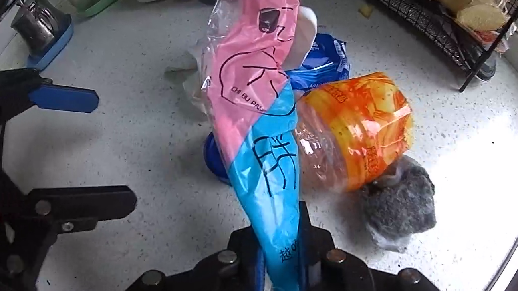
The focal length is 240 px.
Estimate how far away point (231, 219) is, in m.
0.158
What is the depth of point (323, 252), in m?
0.083
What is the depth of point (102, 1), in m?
0.262
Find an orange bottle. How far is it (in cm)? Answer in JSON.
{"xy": [354, 129], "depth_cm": 11.3}
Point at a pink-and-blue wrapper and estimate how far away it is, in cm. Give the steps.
Pixel: (256, 89)
Edges: (210, 117), (296, 117)
Size in pixels = 296 − 210 = 86 px
True size ≈ 3.6 cm
Distance = focal length × true size ÷ size in pixels = 240 × 3.6 ÷ 86 = 10.0 cm
